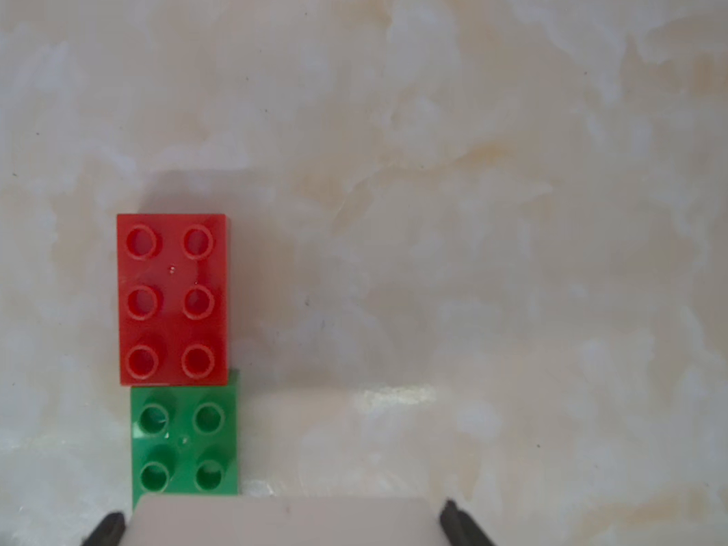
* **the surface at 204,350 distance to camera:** 12.6 centimetres.
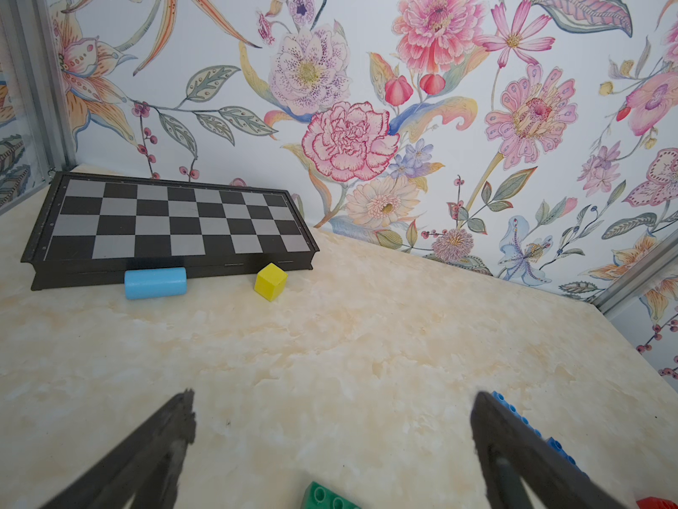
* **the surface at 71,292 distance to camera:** 28.7 centimetres.
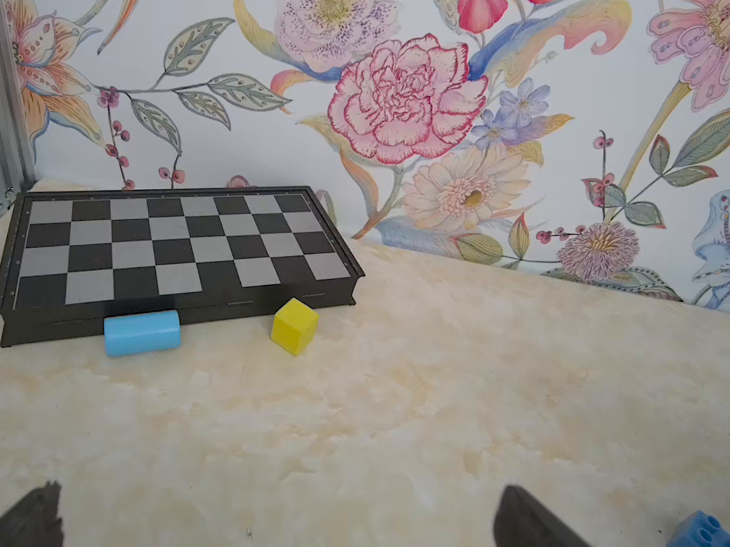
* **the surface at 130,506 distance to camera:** 25.7 centimetres.
